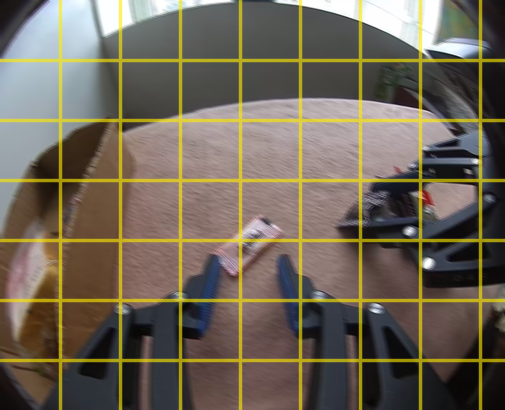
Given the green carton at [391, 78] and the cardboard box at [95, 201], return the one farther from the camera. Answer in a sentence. Comparing the green carton at [391, 78] with the cardboard box at [95, 201], the object at greater depth is the green carton.
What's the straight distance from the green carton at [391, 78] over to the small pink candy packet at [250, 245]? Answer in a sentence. In the real scene, the green carton at [391, 78] and the small pink candy packet at [250, 245] are separated by 976 millimetres, point to point.
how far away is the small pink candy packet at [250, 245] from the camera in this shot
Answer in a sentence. Along the camera's viewing axis, the small pink candy packet at [250, 245] is 133 millimetres out.
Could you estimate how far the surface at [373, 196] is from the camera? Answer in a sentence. The distance from the camera to the surface at [373, 196] is 141 millimetres.
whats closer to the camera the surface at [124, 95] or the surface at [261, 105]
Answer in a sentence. Of the two, the surface at [124, 95] and the surface at [261, 105], the one nearest the camera is the surface at [261, 105].
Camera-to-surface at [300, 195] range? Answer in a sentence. The photo places the surface at [300, 195] at a depth of 157 millimetres.
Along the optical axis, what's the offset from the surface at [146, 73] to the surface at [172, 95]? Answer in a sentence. Behind the surface at [146, 73], at a greater camera distance, sits the surface at [172, 95], by 101 millimetres.
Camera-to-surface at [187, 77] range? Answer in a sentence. The photo places the surface at [187, 77] at a depth of 505 millimetres.
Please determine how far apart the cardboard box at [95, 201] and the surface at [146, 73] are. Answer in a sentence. Measured in 3D, the distance from the cardboard box at [95, 201] to the surface at [146, 73] is 592 millimetres.
